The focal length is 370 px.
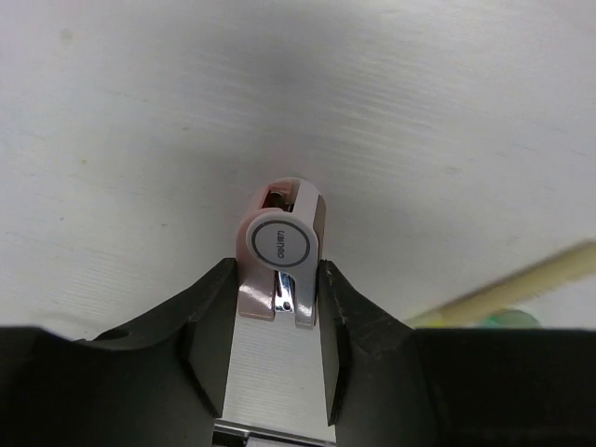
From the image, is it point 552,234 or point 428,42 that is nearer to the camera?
point 428,42

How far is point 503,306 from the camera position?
0.175 metres

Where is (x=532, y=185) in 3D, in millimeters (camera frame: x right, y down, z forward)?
(99, -17, 148)

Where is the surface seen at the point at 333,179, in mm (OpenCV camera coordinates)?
(18, -20, 153)

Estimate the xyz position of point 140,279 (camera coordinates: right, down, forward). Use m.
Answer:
(-0.080, 0.028, 0.193)

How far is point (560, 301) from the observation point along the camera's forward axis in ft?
0.595

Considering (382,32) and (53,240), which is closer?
(382,32)

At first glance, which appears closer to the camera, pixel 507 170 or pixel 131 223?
pixel 507 170

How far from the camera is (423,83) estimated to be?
0.130 m

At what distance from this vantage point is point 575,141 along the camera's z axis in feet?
0.450

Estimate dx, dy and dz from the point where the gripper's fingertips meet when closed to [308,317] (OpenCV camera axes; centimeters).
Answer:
(1.3, 2.0, 0.1)

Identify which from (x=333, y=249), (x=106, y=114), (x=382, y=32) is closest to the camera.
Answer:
(x=382, y=32)

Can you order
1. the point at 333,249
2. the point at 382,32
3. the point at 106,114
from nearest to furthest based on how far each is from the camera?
the point at 382,32, the point at 106,114, the point at 333,249

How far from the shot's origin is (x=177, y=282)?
7.56 inches

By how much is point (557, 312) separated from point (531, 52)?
5.23 inches

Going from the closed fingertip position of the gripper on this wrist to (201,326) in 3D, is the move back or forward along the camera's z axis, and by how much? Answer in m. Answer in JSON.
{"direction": "back", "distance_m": 0.062}

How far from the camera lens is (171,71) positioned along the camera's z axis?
0.438 feet

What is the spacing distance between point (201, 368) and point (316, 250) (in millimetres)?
56

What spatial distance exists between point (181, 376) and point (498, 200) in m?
0.142

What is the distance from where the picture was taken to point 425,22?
119 mm

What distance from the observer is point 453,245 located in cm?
16.7

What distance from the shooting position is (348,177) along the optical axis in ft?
0.499

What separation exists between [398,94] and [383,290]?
0.315 feet

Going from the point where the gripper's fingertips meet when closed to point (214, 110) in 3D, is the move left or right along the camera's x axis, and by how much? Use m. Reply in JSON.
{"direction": "left", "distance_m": 0.024}

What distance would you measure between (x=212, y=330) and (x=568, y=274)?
0.523 feet

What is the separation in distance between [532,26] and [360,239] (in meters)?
0.099

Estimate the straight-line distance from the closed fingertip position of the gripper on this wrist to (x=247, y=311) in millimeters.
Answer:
25
